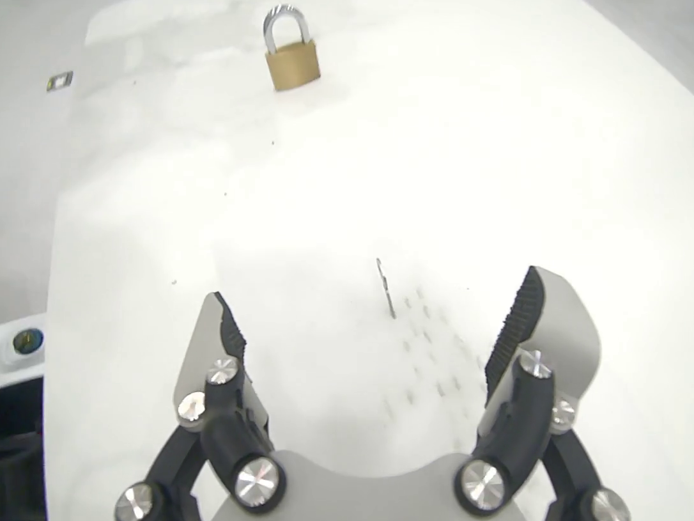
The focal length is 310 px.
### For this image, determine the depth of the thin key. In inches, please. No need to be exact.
8 in

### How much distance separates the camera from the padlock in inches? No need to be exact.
10 in

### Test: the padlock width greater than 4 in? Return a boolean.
False

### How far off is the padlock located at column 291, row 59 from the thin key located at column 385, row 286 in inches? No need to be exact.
9 in

